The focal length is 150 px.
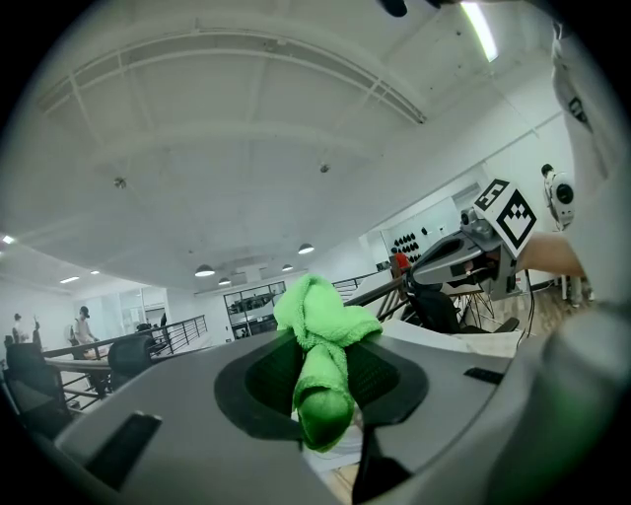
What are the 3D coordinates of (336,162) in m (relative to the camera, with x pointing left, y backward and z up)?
(-0.438, -2.995, 2.038)

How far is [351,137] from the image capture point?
97.62 inches

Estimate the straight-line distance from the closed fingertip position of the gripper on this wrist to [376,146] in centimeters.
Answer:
385.4

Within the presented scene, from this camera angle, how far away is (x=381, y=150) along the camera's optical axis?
2.919 meters

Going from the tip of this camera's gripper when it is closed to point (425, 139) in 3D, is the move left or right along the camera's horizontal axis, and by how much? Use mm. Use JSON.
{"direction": "right", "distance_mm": 2137}

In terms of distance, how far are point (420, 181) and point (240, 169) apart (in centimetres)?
356.2

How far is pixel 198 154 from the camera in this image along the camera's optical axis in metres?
1.824

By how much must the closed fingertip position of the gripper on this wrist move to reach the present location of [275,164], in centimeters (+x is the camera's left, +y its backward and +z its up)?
(82.3, -250.7, 181.6)

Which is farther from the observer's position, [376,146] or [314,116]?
[376,146]

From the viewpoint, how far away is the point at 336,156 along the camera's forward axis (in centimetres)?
283.9

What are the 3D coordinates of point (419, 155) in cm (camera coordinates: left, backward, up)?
(-206.6, -232.6, 198.6)

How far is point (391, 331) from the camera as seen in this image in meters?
0.421

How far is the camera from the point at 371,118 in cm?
213.2

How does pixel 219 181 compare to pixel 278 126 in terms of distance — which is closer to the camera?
pixel 278 126

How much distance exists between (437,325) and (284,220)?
439.0cm

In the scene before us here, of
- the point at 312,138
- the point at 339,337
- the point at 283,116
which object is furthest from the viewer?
the point at 312,138

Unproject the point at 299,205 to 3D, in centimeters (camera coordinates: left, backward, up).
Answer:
(49.7, -403.3, 134.4)

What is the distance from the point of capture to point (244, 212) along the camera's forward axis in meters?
3.562

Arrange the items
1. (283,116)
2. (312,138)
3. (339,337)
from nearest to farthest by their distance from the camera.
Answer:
(339,337) → (283,116) → (312,138)

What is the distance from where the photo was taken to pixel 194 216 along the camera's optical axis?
297.3cm

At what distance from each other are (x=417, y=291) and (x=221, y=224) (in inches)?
174.36

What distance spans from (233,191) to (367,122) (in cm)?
307.5

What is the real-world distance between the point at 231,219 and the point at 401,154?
4447 mm

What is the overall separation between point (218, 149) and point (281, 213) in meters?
2.364

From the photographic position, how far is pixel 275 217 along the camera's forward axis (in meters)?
4.190
